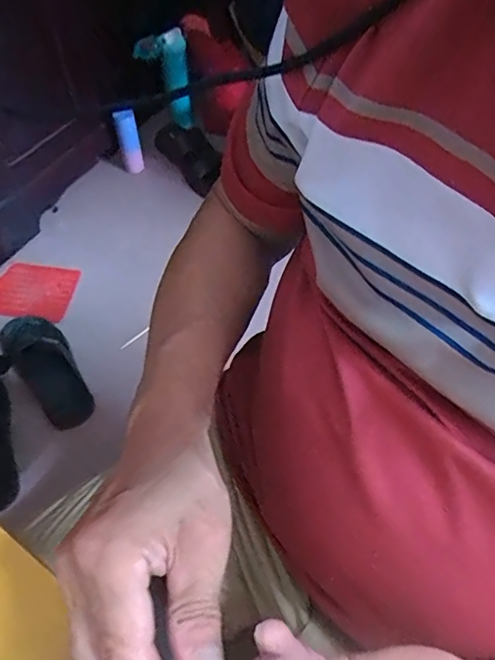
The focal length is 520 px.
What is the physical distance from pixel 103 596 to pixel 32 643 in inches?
5.77

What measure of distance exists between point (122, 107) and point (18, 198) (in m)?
0.31

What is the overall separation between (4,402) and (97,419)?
176 mm

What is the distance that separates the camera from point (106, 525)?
22.0 cm

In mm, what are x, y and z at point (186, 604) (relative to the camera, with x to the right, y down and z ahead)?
(-27, 121, 230)

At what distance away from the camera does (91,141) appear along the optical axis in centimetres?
113.3

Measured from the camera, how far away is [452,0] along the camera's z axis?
0.729 feet

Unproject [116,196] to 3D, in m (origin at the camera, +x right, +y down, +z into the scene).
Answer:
(-0.288, -0.294, 1.151)

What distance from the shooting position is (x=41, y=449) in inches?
35.75

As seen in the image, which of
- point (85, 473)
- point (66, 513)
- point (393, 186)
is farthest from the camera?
point (85, 473)

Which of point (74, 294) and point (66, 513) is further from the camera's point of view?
point (74, 294)

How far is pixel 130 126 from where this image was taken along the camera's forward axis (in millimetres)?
1168

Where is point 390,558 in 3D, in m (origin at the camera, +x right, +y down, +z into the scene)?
(0.078, 0.124, 0.283)

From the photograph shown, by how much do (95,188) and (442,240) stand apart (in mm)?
1038

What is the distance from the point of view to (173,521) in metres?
0.24

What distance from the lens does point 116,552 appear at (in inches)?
8.49

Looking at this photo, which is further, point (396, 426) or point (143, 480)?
point (396, 426)

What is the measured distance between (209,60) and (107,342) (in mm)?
724

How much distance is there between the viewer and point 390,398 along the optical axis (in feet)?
0.90

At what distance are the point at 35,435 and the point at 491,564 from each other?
835 mm

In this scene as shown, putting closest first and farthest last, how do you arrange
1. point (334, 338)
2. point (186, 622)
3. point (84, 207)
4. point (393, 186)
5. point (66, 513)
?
point (186, 622), point (393, 186), point (334, 338), point (66, 513), point (84, 207)

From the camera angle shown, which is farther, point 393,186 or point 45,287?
point 45,287

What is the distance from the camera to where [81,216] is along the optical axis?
1.11m
